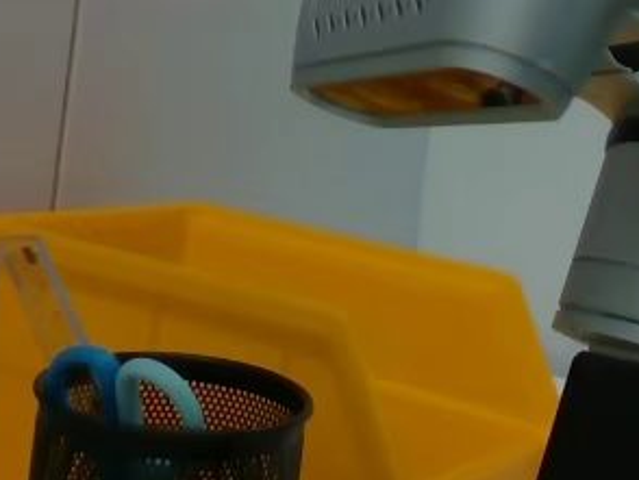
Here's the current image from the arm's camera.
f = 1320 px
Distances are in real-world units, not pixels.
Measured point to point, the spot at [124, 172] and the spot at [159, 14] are 0.082m apart.
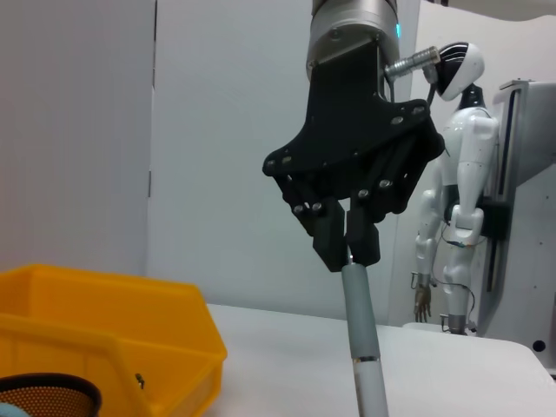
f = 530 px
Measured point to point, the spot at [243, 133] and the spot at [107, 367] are 0.512m apart.
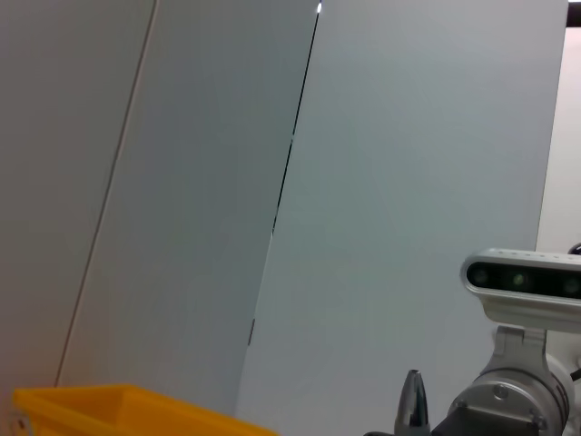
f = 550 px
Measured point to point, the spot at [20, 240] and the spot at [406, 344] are 0.550m apart.
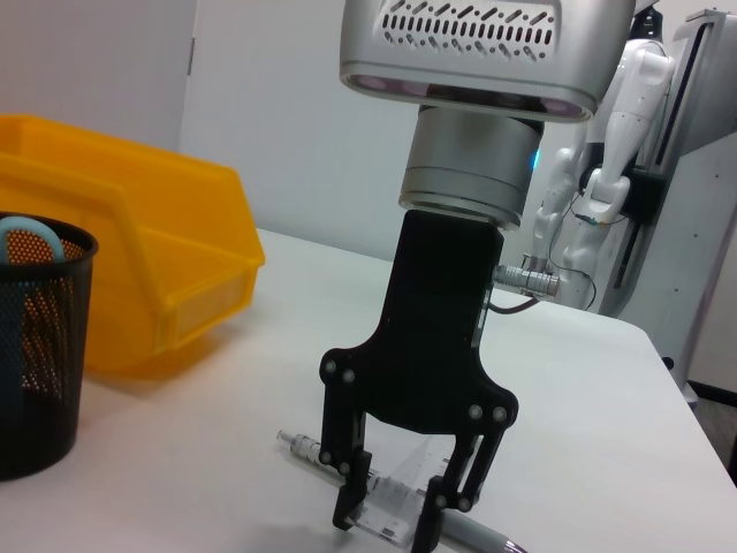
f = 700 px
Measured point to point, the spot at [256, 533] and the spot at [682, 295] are 1.939m apart.
